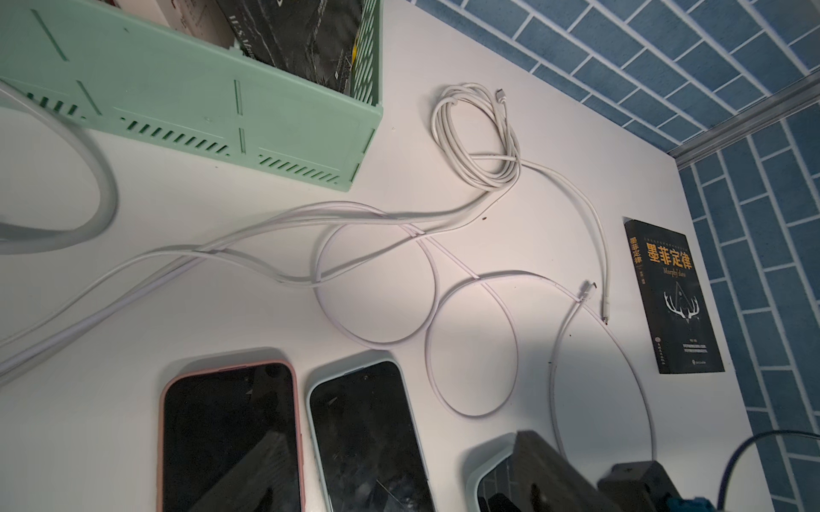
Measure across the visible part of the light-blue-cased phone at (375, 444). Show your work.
Real size ≈ 6.9 cm
Edges: (320, 458), (416, 434)
Size in the image = √((416 − 320)² + (458 − 434)²) = 99 px
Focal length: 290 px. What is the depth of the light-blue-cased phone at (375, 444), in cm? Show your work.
Depth = focal length × real size ÷ size in the image = 290 × 6.9 ÷ 99 = 20.2 cm
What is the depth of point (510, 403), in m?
0.266
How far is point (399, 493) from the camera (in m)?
0.199
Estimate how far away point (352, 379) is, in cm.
20.7
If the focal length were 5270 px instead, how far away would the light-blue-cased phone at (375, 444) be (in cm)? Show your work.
Depth = focal length × real size ÷ size in the image = 5270 × 6.9 ÷ 99 = 367.3 cm
